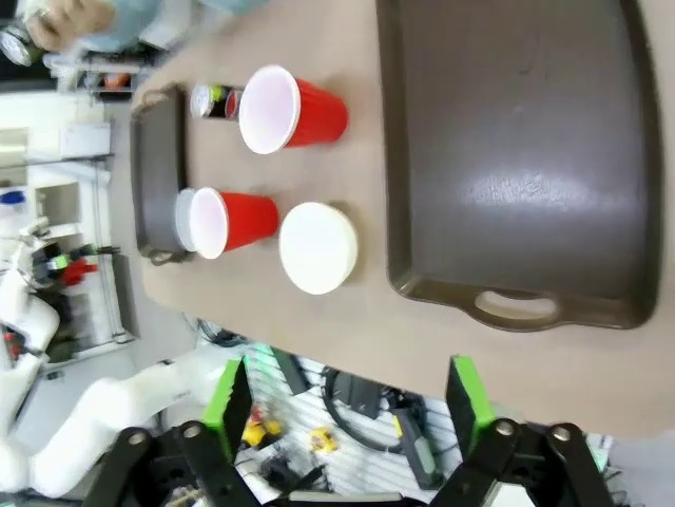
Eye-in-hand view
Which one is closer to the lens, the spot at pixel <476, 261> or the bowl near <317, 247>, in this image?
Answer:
the spot at pixel <476, 261>
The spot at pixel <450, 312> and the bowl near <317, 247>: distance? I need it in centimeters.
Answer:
17.9 centimeters
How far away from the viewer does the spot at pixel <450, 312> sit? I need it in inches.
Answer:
16.4 inches
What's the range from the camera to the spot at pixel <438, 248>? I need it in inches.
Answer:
16.2 inches
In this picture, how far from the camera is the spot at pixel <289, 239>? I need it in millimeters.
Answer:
495 millimeters
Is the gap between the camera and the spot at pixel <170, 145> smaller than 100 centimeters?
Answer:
yes
